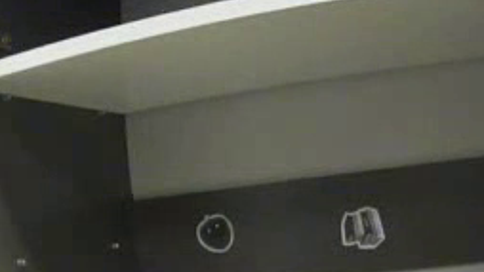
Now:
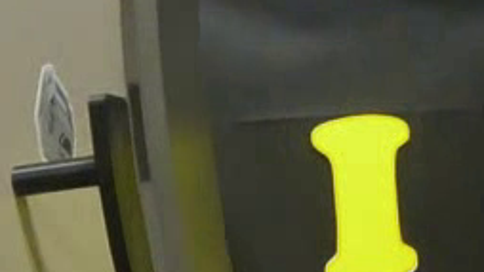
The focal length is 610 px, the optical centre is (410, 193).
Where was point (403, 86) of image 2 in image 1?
out of view
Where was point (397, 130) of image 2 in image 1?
out of view
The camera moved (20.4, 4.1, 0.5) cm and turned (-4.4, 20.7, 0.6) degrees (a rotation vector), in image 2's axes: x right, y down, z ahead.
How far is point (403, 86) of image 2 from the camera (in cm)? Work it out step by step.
In image 1: out of view, so can't triangulate
Estimated depth ≈ 109.1 cm
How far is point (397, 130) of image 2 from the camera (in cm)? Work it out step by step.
In image 1: out of view, so can't triangulate
Estimated depth ≈ 109.0 cm
